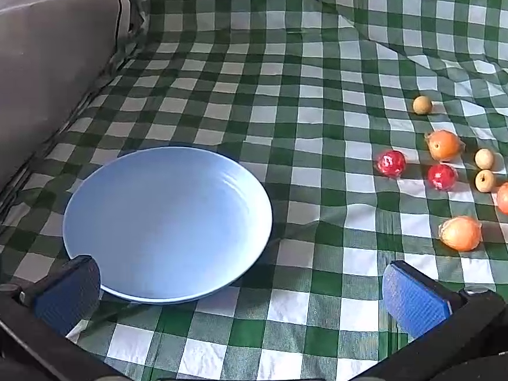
**What's the depth of the red fruit @ <390, 161> in this frame (cm)?**
46.6 cm

**Hey, how wide's the light blue plate @ <171, 225> (cm)?**
19.4 cm

